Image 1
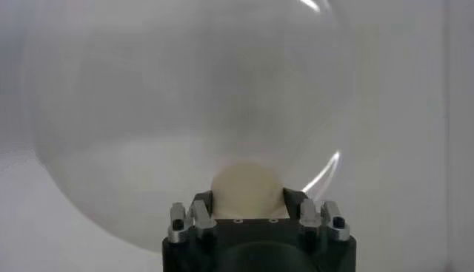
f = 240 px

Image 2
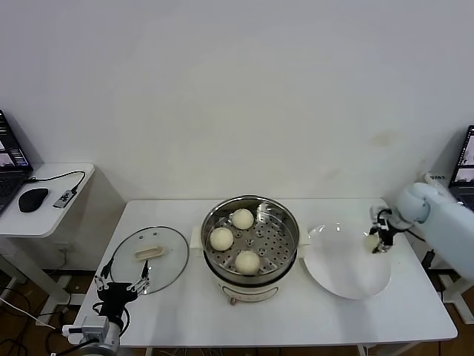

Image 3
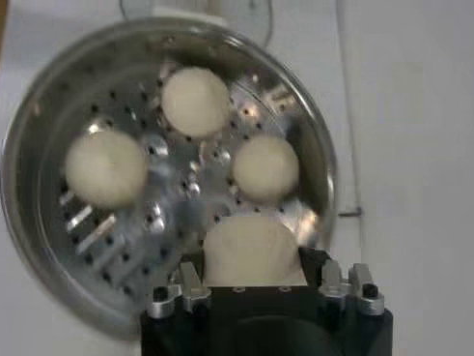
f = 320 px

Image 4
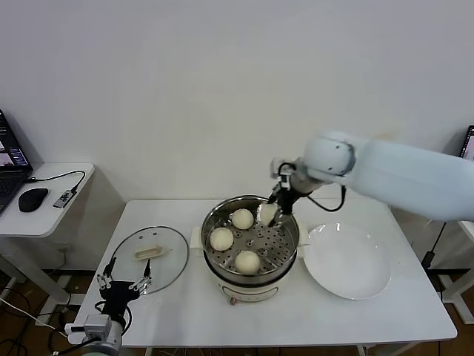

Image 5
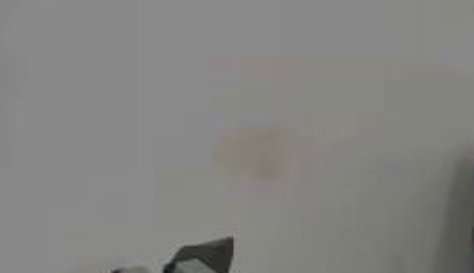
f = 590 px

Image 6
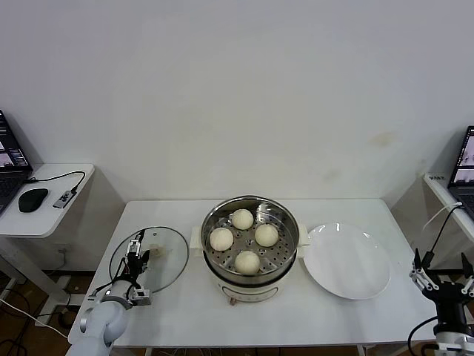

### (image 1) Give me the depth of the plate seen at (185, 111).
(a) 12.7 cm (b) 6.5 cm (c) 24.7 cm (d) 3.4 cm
c

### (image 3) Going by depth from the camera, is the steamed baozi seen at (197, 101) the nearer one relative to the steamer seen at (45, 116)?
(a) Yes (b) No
b

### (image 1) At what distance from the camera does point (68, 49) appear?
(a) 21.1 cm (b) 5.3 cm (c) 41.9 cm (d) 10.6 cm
a

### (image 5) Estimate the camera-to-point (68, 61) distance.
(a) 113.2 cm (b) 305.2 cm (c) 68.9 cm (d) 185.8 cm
c

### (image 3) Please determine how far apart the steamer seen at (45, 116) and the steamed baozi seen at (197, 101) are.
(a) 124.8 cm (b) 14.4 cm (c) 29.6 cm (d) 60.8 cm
b

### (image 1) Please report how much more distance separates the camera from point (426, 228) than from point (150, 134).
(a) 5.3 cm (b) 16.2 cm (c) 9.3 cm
c

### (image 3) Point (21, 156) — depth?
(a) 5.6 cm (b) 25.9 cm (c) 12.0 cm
b

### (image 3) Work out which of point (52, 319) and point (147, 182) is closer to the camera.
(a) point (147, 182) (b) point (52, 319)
a

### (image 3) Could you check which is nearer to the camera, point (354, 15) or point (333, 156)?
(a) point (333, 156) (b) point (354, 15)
a

